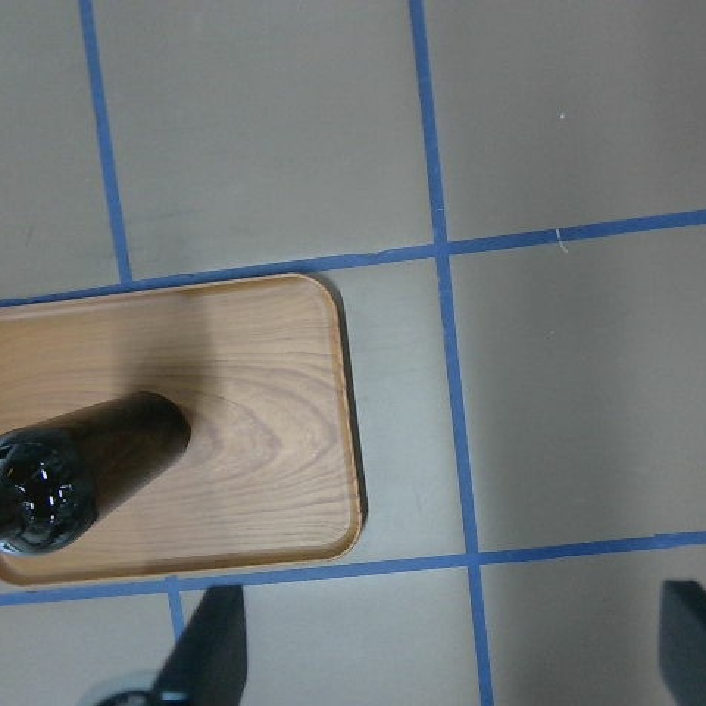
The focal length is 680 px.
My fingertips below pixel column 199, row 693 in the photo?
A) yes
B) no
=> B
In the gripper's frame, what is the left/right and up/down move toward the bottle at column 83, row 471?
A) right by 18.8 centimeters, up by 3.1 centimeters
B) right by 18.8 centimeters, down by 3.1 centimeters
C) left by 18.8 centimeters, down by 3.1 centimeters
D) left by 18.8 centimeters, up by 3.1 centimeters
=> C
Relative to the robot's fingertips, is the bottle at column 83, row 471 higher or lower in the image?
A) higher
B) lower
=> A
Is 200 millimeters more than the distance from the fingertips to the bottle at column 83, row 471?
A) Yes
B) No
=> B
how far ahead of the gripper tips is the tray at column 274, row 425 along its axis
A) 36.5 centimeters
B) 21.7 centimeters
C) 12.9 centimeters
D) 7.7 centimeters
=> A
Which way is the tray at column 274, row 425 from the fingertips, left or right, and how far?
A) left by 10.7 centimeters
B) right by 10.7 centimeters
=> A
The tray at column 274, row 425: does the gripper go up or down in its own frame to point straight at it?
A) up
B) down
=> B
